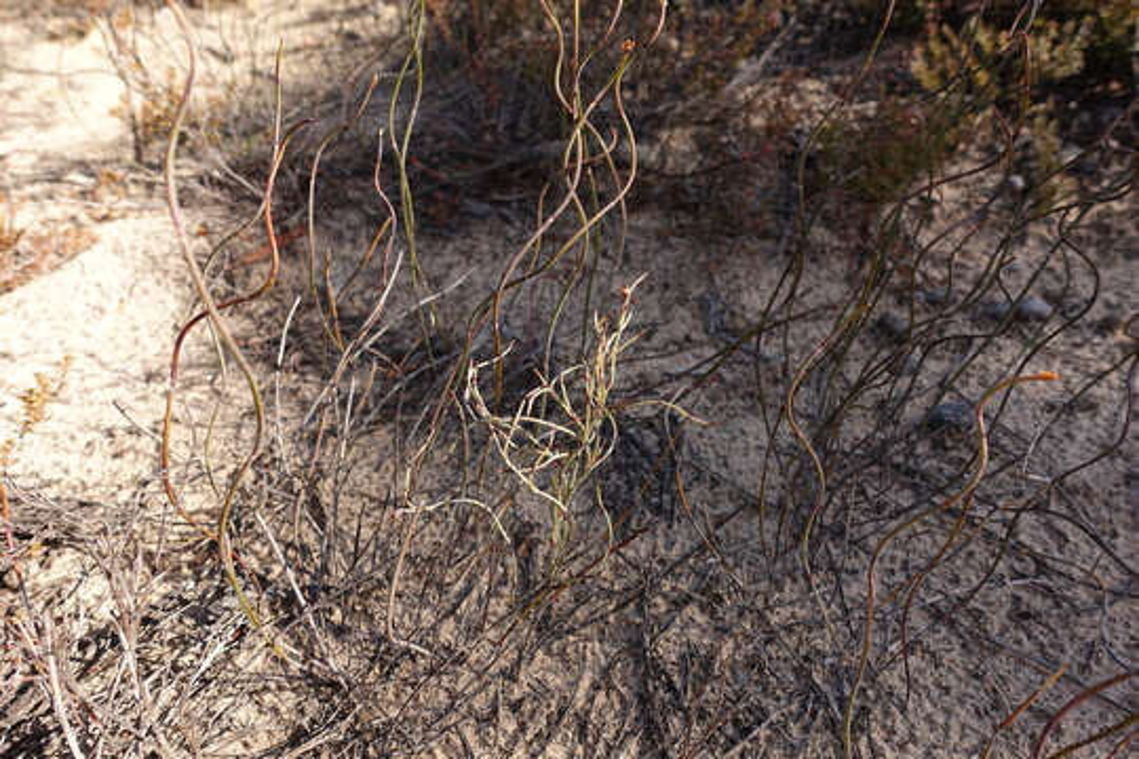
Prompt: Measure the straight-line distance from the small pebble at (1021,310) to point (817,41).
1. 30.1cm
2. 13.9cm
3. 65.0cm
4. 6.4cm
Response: 1

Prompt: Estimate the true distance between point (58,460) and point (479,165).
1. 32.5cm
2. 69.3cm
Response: 1

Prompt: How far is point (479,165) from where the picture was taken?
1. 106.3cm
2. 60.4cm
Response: 2

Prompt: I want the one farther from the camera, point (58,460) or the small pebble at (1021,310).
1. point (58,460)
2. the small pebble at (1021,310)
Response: 2

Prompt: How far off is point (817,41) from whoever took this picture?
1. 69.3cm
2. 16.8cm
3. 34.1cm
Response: 1

